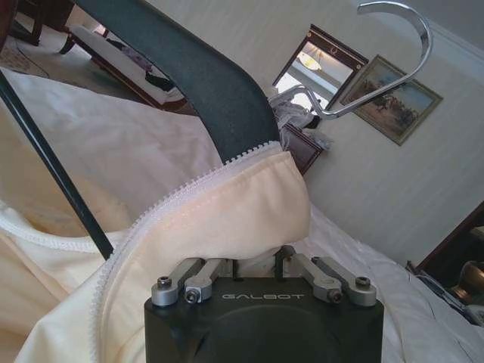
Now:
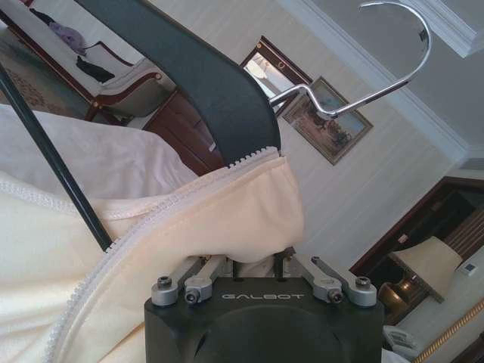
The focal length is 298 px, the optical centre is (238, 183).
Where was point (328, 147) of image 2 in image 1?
[392, 128]
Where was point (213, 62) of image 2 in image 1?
moved
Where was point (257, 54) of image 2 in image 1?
[308, 43]
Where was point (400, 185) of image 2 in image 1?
[483, 160]
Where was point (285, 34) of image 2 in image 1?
[335, 18]
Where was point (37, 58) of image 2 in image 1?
[114, 80]
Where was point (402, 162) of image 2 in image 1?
[483, 134]
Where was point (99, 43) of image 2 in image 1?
hidden
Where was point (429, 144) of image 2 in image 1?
out of view
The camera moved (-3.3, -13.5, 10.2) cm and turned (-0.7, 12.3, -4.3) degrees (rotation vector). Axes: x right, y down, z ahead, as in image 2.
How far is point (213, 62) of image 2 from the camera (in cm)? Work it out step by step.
Same point in image 1: it moved, so can't triangulate
Estimated depth ≈ 15.4 cm
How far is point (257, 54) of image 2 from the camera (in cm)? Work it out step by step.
Same point in image 1: (308, 43)
Lens distortion: small
Corrected for the turn = (308, 43) rotated by (0.7, -12.3, 4.3) degrees = (253, 46)
Shift in y = 46 − 54 = -8 px, too small to triangulate
Estimated depth ≈ 331.7 cm
